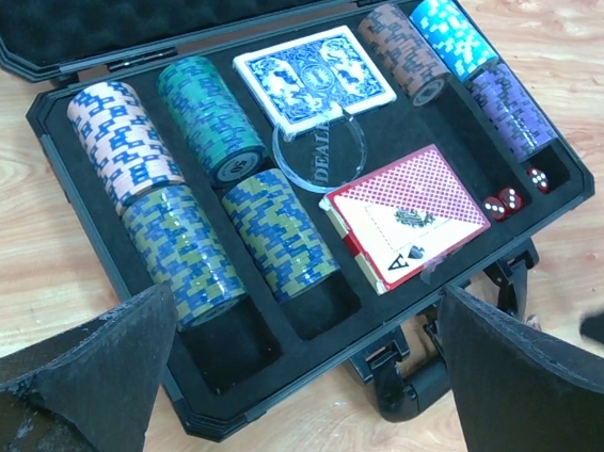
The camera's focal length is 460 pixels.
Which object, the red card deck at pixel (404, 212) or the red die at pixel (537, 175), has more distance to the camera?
the red die
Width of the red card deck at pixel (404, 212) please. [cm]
6.4cm
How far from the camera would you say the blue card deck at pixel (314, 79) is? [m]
0.298m
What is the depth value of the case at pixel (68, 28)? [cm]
26.5cm
